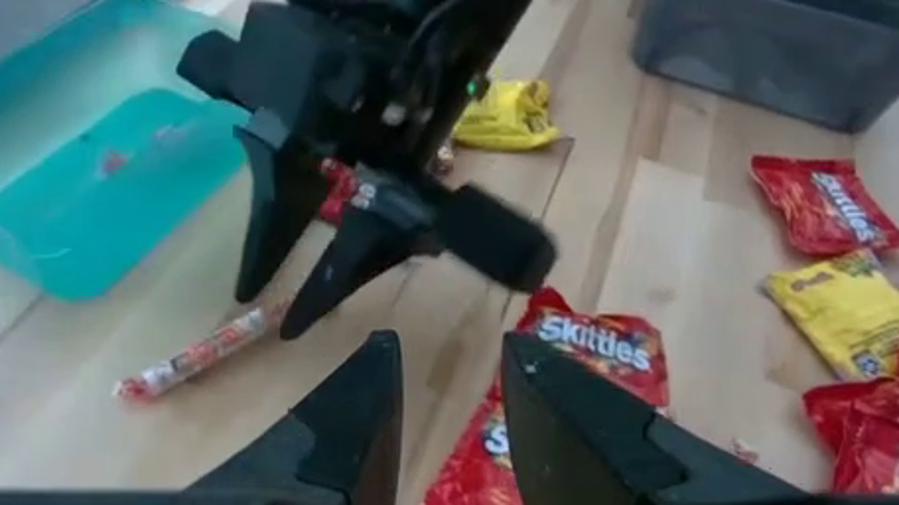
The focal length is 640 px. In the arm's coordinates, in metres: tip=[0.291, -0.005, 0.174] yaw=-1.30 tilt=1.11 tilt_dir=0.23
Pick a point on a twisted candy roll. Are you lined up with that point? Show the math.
Twisted candy roll: at (198, 356)
Spot straight below the gripper: below the image
Offset right in the image ≈ -0.091 m
Offset up in the image ≈ 0.110 m
Image right, in the arm's axes = (cos(yaw), sin(yaw)) = (cos(-1.30), sin(-1.30)) = (0.267, -0.964)
Image up, in the arm's axes = (-sin(yaw), cos(yaw)) = (0.964, 0.267)
Move = offset right × image right + offset up × image up = -0.091 × (0.267, -0.964) + 0.110 × (0.964, 0.267) = (0.082, 0.117) m
Goal = tip + move = (0.291, -0.005) + (0.082, 0.117) = (0.373, 0.112) m
Distance to move = √(0.082² + 0.117²) = 0.143 m
Lined up (within 0.02 m)? 0.143 ≥ 0.02, so no
